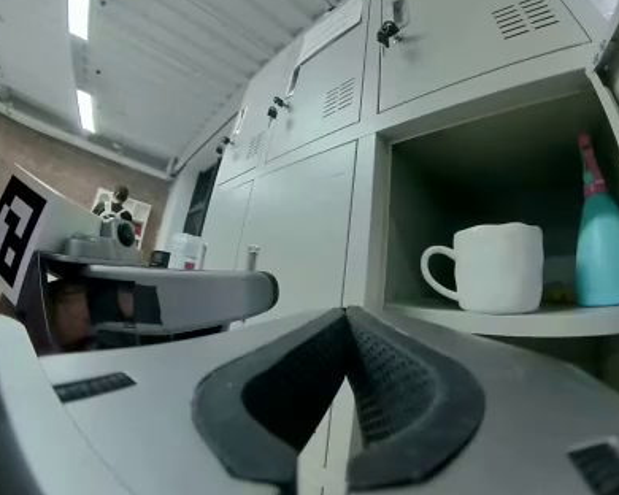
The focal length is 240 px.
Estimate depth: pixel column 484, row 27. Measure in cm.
It's roughly 15.5 centimetres from the lens.
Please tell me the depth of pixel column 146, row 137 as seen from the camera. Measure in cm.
The camera is 354.4 centimetres from pixel column 146, row 137.
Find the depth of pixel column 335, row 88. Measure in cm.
The depth is 35.4 centimetres.
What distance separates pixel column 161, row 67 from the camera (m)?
Its depth is about 1.917 metres.
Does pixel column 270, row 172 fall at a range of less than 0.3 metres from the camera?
no
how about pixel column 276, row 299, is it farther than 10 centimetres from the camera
yes
